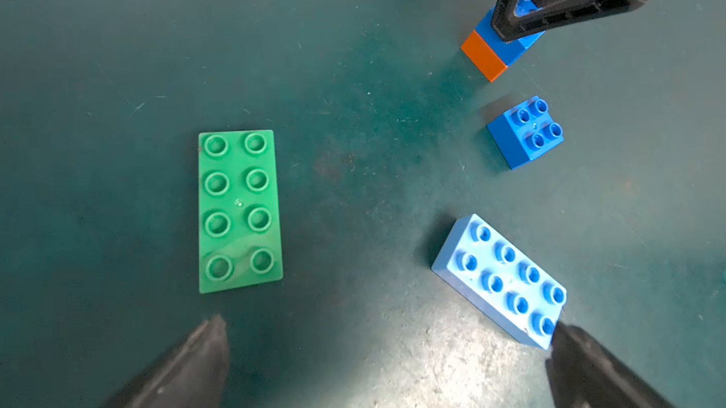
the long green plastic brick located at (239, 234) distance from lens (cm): 14.4
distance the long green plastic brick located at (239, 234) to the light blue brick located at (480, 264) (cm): 11.2
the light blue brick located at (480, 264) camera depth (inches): 6.6
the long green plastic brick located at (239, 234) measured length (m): 0.063
